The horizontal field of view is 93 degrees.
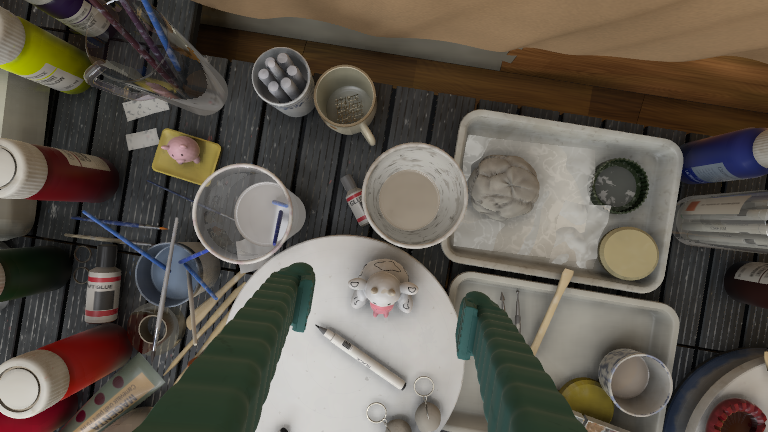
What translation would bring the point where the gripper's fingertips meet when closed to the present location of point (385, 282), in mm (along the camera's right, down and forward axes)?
(1, -6, 81)

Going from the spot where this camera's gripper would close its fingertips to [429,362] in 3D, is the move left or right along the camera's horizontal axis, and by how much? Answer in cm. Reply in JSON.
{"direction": "right", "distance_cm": 5.3}

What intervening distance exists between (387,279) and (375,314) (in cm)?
6.2

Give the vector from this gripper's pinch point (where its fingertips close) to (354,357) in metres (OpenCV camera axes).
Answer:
(-0.036, 0.092, 0.137)

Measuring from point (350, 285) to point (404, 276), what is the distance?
0.06m

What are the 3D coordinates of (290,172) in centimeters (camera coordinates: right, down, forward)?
(-12.7, -5.9, 50.0)

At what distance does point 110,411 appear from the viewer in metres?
0.48

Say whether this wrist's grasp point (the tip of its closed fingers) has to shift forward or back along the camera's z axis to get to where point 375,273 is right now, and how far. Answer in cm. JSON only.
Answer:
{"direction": "forward", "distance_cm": 9.6}

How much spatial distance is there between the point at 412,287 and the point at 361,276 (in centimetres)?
6.1

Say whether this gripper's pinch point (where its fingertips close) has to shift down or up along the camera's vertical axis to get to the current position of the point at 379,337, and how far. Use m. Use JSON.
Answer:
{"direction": "down", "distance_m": 0.072}

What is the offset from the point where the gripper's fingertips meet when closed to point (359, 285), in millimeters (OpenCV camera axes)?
(-26, -2, 86)

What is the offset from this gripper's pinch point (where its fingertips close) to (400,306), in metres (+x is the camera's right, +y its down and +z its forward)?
(0.018, 0.031, 0.131)

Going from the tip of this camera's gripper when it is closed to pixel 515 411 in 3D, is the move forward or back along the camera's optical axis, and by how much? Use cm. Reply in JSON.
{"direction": "back", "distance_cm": 17.1}

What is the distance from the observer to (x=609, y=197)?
0.49 metres

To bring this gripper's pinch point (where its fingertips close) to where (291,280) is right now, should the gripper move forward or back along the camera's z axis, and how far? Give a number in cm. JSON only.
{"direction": "back", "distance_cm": 3.1}

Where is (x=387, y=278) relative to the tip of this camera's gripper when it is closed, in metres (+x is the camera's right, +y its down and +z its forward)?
(0.003, -0.009, 0.084)

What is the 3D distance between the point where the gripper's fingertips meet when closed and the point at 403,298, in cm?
11.2

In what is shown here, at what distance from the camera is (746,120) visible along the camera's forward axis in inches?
25.17

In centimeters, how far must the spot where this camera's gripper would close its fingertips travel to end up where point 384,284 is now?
8.0

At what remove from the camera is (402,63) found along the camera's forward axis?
25.51 inches
